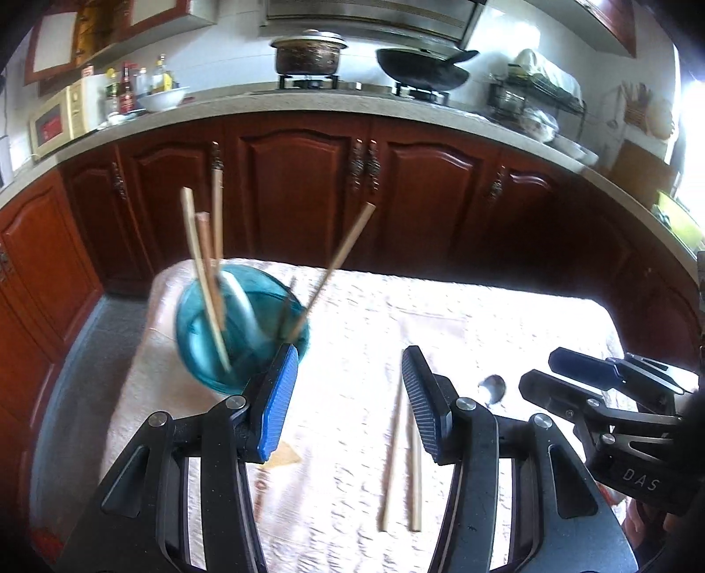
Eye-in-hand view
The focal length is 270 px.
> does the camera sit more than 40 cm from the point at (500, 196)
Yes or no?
Yes.
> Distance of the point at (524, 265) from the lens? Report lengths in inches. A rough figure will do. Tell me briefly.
Looking through the camera, the point at (524, 265) is about 37 in away.
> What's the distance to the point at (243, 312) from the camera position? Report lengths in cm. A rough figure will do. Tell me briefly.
From the viewpoint of this photo, the point at (243, 312) is 26 cm away.
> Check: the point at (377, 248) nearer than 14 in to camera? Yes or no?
No.
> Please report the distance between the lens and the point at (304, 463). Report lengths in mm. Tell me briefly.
Looking through the camera, the point at (304, 463) is about 238 mm away.
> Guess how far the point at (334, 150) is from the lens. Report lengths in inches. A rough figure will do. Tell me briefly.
Measured from the camera, the point at (334, 150) is 26 in away.
